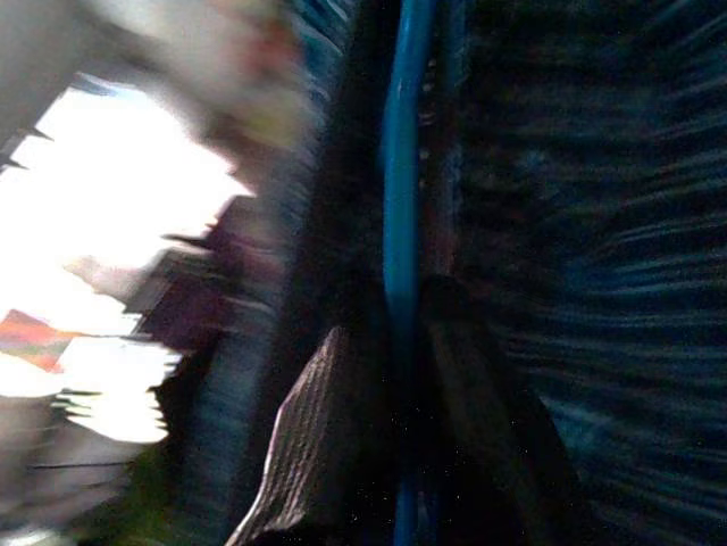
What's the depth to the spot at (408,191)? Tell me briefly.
It's roughly 8.6 centimeters from the lens.
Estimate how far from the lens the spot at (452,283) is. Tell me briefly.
Roughly 8.0 centimeters.
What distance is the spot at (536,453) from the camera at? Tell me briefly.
I'd estimate 5.6 centimeters.
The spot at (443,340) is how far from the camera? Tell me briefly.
Approximately 6.7 centimeters.
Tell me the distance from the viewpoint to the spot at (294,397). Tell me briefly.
It's 6.4 centimeters away.
